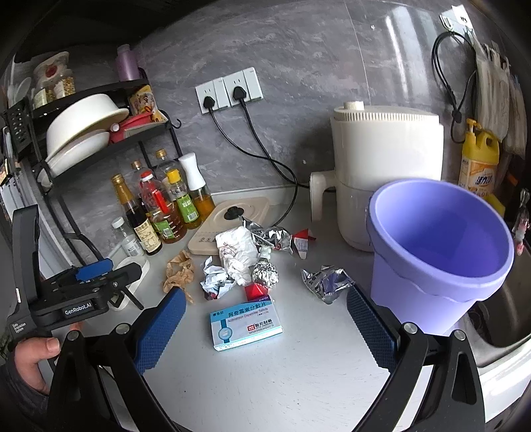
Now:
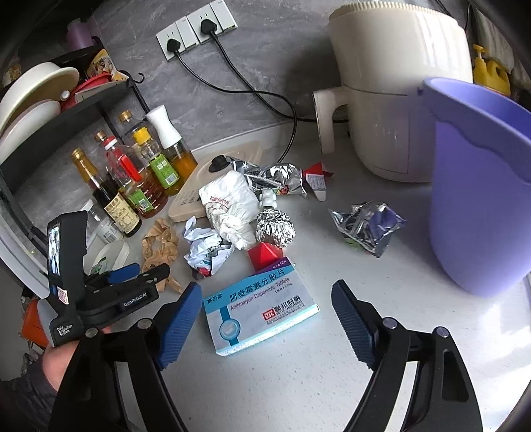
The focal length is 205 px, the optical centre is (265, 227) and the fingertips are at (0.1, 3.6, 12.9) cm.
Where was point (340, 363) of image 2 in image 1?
[288, 365]
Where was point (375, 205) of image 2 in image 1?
[332, 270]
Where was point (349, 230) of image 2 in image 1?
[310, 284]
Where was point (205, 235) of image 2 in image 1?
[218, 271]
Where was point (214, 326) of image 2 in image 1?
[215, 330]
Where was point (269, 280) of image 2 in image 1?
[255, 307]
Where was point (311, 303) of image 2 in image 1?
[278, 325]
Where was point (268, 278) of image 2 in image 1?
[254, 306]
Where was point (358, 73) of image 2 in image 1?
[343, 170]
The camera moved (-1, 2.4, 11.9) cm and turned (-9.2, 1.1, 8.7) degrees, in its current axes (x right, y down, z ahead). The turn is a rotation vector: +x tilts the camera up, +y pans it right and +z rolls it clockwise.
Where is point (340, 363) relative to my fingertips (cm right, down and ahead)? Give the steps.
In image 1: (288, 365)
Lens distortion: too large to triangulate
Estimated depth ≈ 13.8 cm
Right of the camera ≈ 6.4 cm
Down from the camera ≈ 11.6 cm
From the fingertips = (right, down, depth) - fingertips = (6.4, 11.6, 13.8) - (0.1, 3.6, 12.9) = (6.3, 8.0, 0.9) cm
Between the fingers? no
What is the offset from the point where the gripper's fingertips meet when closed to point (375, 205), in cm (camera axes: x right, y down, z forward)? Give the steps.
In image 1: (332, 270)
Lens distortion: too large to triangulate
Estimated depth ≈ 18.8 cm
Right of the camera ≈ 11.3 cm
Down from the camera ≈ -2.3 cm
From the fingertips = (right, down, depth) - fingertips = (11.3, -2.3, 18.8) - (0.1, 3.6, 12.9) = (11.2, -5.9, 5.9) cm
Between the fingers? no
